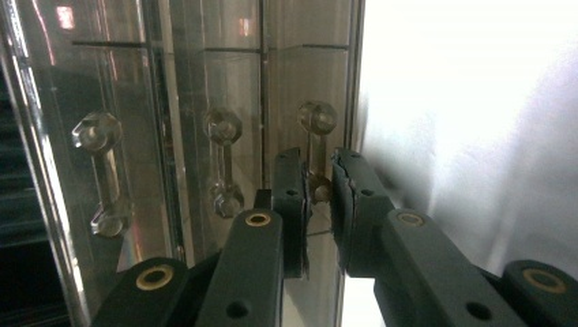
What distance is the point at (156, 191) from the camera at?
About 8.0 cm
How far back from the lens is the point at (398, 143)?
About 9.2 cm
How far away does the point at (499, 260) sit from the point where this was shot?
About 6.9 cm
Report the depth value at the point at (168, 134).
About 7.7 cm
